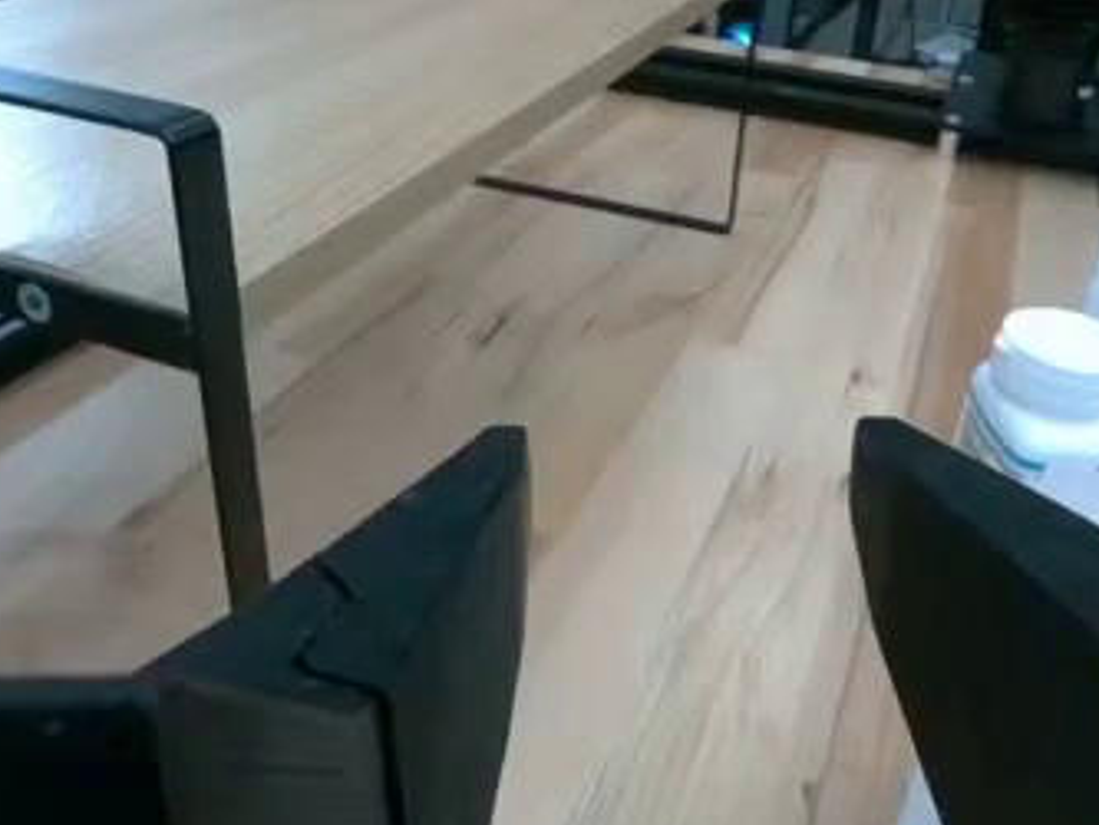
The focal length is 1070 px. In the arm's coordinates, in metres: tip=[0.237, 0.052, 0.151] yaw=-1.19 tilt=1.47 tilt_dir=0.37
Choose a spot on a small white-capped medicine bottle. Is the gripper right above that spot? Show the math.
Small white-capped medicine bottle: pixel (1054, 377)
Spot straight below the gripper: below the picture
Gap right in the picture ≈ 0.131 m
Gap up in the picture ≈ 0.177 m
Picture right, in the arm's axes = (cos(yaw), sin(yaw)) = (cos(-1.19), sin(-1.19)) = (0.372, -0.928)
Picture up, in the arm's axes = (-sin(yaw), cos(yaw)) = (0.928, 0.372)
Move = gap right × picture right + gap up × picture up = 0.131 × (0.372, -0.928) + 0.177 × (0.928, 0.372) = (0.213, -0.056) m
Goal = tip + move = (0.237, 0.052) + (0.213, -0.056) = (0.450, -0.004) m
Distance to move = √(0.213² + (-0.056)²) = 0.220 m
Lined up (within 0.02 m)? 0.220 ≥ 0.02, so no
